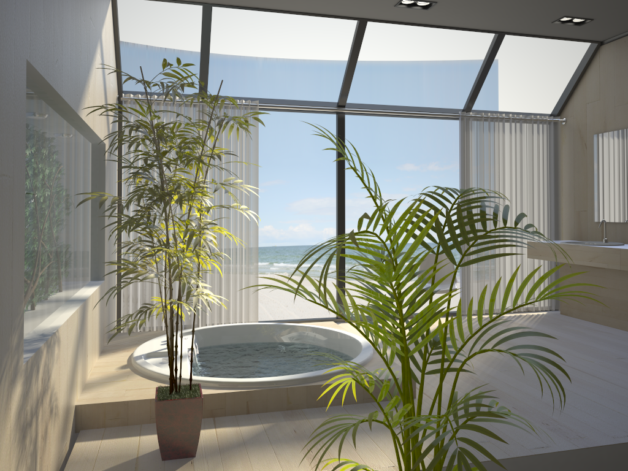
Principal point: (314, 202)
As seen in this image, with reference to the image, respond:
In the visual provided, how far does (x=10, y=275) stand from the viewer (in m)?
1.57

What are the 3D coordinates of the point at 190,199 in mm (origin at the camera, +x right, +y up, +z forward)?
(-540, 14, 2373)

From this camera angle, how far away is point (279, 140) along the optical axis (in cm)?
1563

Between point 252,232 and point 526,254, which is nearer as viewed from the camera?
point 252,232

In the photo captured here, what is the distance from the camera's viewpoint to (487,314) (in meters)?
5.68

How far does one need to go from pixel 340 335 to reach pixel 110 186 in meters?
2.11

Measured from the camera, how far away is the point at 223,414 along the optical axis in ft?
9.33

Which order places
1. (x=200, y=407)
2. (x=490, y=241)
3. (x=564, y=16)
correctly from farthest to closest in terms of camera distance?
1. (x=564, y=16)
2. (x=200, y=407)
3. (x=490, y=241)

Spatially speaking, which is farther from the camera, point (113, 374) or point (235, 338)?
point (235, 338)

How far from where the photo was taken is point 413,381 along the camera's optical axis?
3123 millimetres

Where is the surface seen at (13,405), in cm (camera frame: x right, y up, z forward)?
(-89, -60, 161)

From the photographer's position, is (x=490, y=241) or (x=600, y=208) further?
(x=600, y=208)

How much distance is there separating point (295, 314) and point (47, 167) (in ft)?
45.3

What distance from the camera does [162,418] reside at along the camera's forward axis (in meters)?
2.31

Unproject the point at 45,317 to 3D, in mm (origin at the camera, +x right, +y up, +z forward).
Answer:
(-1099, -470, 2219)

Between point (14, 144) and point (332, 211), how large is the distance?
14271mm

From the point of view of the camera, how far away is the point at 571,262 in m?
5.01

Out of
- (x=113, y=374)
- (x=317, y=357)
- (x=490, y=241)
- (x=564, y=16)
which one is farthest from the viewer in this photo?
(x=564, y=16)

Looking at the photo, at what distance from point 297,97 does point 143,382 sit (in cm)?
1335

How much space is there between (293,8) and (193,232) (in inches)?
112

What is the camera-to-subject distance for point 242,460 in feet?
7.67

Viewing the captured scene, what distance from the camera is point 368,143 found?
15889mm

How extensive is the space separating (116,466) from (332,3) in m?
3.57
